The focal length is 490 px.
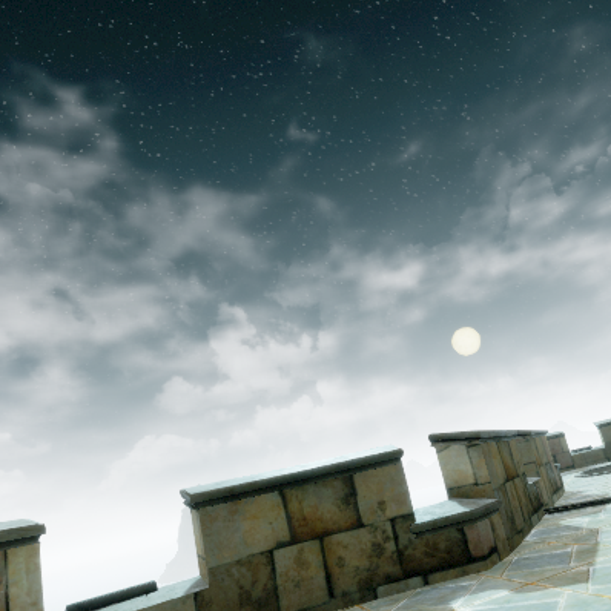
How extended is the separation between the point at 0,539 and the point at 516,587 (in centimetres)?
422

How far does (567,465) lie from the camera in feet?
55.5

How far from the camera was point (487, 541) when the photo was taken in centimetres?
483

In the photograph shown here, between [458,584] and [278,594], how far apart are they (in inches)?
70.2

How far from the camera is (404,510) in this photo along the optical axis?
193 inches

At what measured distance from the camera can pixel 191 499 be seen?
4723 mm

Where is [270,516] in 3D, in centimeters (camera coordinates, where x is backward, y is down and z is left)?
(-486, 220, 34)

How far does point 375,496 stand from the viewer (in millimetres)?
4980

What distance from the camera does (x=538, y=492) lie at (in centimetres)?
756

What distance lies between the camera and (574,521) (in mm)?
6183

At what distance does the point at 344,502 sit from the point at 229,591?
1.40m

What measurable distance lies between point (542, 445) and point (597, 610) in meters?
7.48

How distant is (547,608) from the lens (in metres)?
3.05

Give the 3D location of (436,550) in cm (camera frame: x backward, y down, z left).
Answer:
(-474, 260, -139)

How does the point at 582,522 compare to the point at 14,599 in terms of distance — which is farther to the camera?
the point at 582,522

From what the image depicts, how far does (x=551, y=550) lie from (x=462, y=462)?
137cm

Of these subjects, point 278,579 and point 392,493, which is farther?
point 392,493

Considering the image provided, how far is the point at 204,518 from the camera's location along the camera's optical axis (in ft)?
15.6

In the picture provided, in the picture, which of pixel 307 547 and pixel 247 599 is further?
pixel 307 547

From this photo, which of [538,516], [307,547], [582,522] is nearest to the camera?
[307,547]

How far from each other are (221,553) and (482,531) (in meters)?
2.74

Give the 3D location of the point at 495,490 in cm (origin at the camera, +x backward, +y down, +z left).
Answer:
(-546, 227, -230)

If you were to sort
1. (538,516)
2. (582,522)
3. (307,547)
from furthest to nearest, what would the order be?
1. (538,516)
2. (582,522)
3. (307,547)
